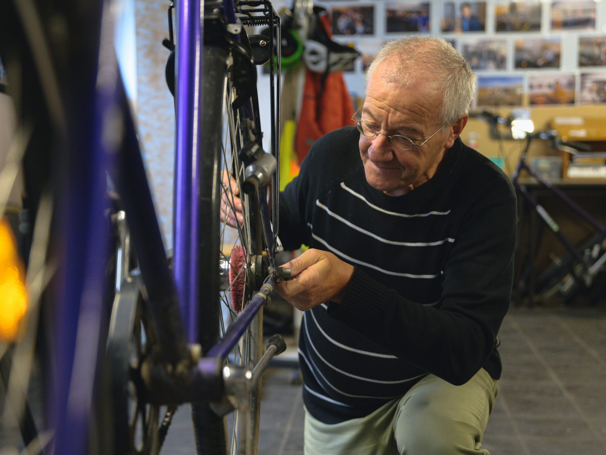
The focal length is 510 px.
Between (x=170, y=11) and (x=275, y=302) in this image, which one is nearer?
(x=170, y=11)

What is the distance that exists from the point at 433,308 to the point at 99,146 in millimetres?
567

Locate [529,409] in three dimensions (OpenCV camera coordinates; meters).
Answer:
(0.81, 0.65, 1.80)

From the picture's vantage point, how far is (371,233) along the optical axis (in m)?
0.94

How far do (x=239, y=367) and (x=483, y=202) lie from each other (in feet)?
1.93

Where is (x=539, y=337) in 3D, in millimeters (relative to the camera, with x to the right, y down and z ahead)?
(1176, 546, 2494)

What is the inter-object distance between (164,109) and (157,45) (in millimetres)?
237

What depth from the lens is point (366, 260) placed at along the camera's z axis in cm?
95

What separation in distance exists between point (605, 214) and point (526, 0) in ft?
4.88

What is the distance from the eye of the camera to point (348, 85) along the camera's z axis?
3.50 metres

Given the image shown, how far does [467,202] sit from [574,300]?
2641 mm

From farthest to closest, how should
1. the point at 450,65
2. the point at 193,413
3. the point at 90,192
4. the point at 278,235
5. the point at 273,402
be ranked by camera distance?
1. the point at 273,402
2. the point at 278,235
3. the point at 450,65
4. the point at 193,413
5. the point at 90,192

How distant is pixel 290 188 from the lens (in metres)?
1.11

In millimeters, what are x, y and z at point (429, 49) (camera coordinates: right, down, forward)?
(212, -297, 840)

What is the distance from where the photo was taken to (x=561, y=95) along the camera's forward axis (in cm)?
335

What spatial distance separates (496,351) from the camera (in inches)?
37.7

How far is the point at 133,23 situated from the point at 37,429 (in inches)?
60.9

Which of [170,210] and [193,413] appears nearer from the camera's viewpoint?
[193,413]

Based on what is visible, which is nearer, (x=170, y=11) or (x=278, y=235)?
(x=170, y=11)

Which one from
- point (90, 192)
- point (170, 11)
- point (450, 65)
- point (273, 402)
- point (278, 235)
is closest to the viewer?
point (90, 192)

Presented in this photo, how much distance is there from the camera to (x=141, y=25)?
1922mm

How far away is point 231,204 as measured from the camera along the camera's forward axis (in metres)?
0.76

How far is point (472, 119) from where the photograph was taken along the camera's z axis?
10.9 feet
